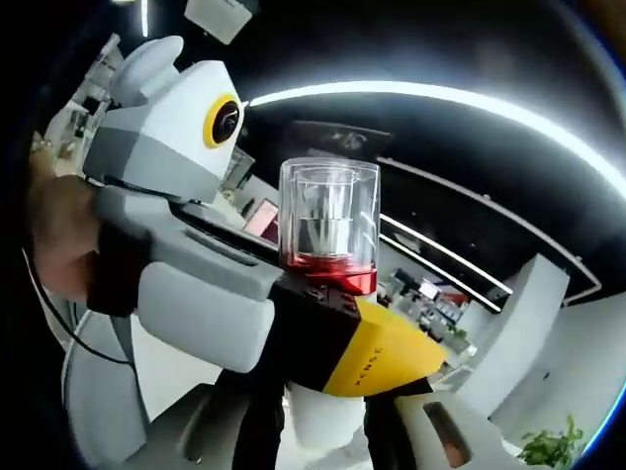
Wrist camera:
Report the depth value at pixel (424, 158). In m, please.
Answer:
I'd estimate 2.56 m.
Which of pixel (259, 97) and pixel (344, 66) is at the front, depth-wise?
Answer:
Pixel (344, 66) is closest.
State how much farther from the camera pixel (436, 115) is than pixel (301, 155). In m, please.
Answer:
Just about 0.98 m.
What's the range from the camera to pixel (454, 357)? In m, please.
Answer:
That's 2.10 m.
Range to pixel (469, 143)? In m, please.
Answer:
About 1.74 m.
